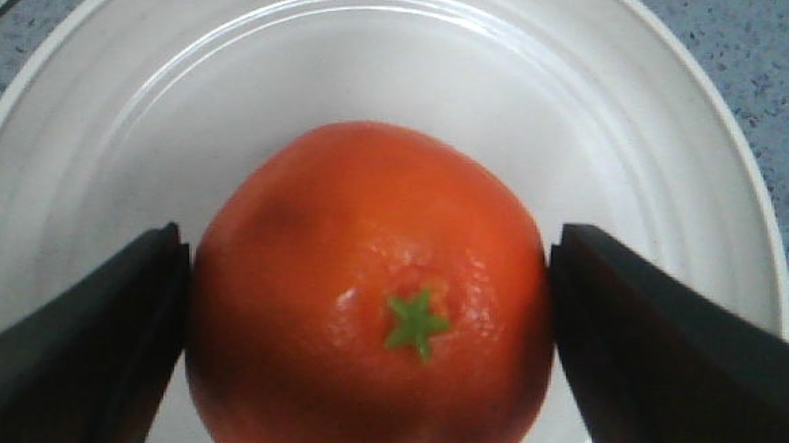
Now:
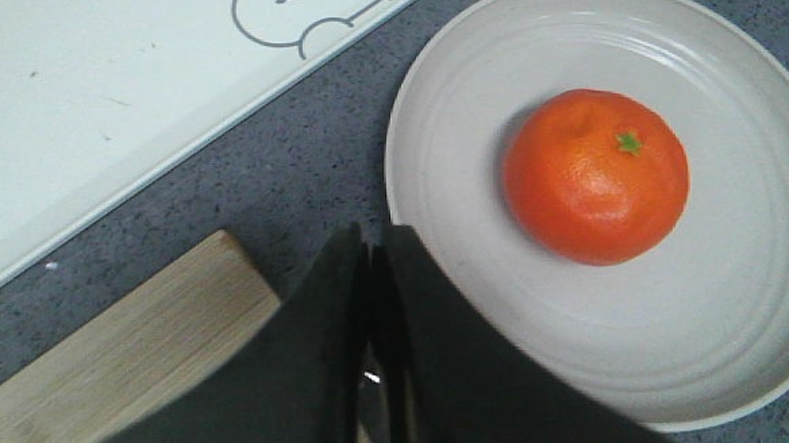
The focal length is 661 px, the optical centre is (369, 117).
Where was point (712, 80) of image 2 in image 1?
[549, 44]
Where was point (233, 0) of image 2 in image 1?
out of view
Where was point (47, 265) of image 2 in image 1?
out of view
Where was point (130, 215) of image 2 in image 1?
out of view
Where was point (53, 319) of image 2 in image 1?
out of view
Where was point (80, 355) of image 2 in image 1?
out of view
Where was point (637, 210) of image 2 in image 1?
hidden
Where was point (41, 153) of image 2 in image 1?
out of view
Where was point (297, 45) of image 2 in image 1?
out of view
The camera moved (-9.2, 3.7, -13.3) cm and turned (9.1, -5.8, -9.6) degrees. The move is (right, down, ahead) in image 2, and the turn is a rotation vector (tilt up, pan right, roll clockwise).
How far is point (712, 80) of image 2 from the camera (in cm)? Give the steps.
Same point in image 1: (549, 44)
Lens distortion: small
With the camera's turn undone = (549, 44) rotated by (-9.1, 5.8, 9.6) degrees = (624, 186)
Disparity in y = 186 - 80 = 106 px
Pixels from centre = 186 - 117 = 69 px
Depth = (focal length · move down - pixels from centre · move ahead) / disparity = (661 · 3.7 - 69 · (-13.3)) / 106 = (2445.7 - (-917.7)) / 106 = 3363.4 / 106 = 31.7 cm
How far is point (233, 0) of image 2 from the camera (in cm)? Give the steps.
Same point in image 1: out of view, so can't triangulate
Depth ≈ 32.8 cm
